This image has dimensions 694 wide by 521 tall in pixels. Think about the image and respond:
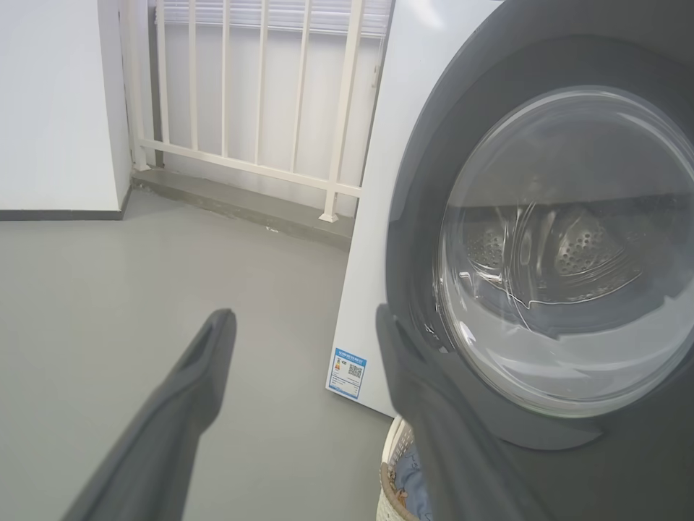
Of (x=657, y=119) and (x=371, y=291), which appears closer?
(x=657, y=119)

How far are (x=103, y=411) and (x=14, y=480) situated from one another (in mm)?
166

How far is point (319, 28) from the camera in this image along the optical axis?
1.390m

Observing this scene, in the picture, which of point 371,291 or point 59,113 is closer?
point 371,291

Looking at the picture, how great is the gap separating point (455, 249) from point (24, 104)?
1590mm

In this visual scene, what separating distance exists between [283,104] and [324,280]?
2.656 ft

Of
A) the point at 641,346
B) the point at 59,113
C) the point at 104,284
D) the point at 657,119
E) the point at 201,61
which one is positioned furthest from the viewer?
the point at 201,61

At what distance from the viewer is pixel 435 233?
1.803 ft

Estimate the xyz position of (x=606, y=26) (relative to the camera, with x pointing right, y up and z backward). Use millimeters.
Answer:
(271, 245, -390)

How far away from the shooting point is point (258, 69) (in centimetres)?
151.1

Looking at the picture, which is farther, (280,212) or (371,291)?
(280,212)

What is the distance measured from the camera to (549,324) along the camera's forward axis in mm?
570

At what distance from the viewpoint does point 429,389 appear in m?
0.072

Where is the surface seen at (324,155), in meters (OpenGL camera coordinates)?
(-0.097, 0.457, -1.564)

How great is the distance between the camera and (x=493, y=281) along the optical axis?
0.579 meters

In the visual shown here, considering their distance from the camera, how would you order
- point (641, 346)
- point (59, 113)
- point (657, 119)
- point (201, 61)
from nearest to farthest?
point (657, 119), point (641, 346), point (59, 113), point (201, 61)

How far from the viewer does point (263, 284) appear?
3.863 feet

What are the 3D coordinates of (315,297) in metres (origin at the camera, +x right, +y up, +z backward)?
(-0.102, -0.120, -1.152)

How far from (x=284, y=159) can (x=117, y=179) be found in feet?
2.422

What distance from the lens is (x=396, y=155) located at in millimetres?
540

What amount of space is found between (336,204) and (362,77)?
0.510 metres

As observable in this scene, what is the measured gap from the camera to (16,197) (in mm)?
1286

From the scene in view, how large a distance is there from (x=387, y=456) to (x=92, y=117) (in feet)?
5.094
